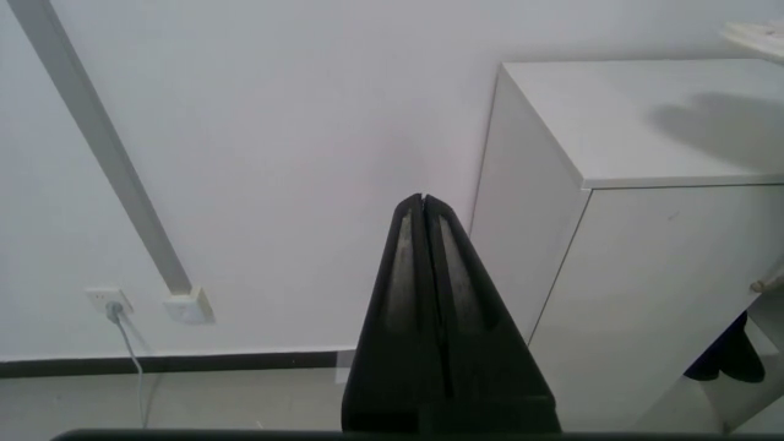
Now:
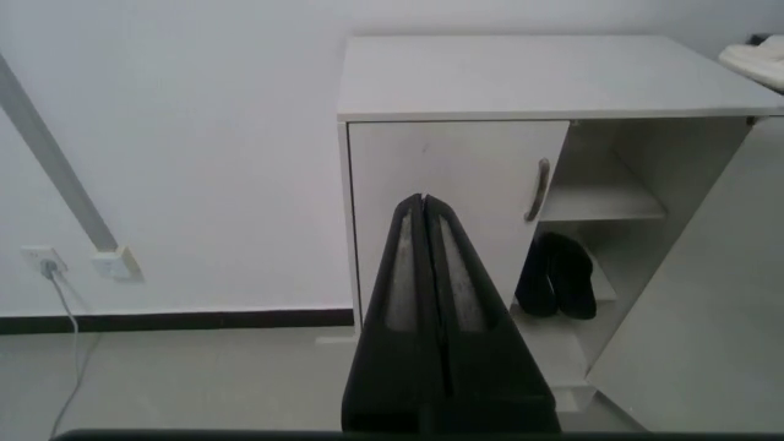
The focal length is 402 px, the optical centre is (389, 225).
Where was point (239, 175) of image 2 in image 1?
[342, 212]
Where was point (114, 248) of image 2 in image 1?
[188, 290]
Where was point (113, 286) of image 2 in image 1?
[182, 327]
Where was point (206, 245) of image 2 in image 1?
[292, 284]
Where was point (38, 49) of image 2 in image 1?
[132, 79]
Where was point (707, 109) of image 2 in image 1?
out of view
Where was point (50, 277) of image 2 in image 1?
[116, 320]
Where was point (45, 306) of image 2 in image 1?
[110, 349]
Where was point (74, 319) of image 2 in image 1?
[136, 360]
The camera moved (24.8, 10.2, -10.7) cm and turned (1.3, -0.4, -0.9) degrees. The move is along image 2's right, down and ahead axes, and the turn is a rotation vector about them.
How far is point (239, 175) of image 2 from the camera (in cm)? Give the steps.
In image 1: (342, 212)
Lens distortion: small
Without the rotation = (342, 212) rotated by (-1.3, 0.4, 0.9) degrees = (345, 220)
Disparity in x = 345 - 239 = 106 px
Pixels from centre = 345 - 389 = -44 px
Depth = (focal length · move right - pixels from centre · move ahead) / disparity = (402 · 24.8 - (-44) · (-10.7)) / 106 = (9969.6 - 470.8) / 106 = 9498.8 / 106 = 89.6 cm
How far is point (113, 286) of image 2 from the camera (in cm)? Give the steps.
In image 1: (182, 327)
Lens distortion: small
Without the rotation = (182, 327) rotated by (-1.3, 0.4, 0.9) degrees = (183, 333)
Disparity in x = 183 - 113 = 70 px
Pixels from centre = 183 - 389 = -206 px
Depth = (focal length · move right - pixels from centre · move ahead) / disparity = (402 · 24.8 - (-206) · (-10.7)) / 70 = (9969.6 - 2204.2) / 70 = 7765.4 / 70 = 110.9 cm
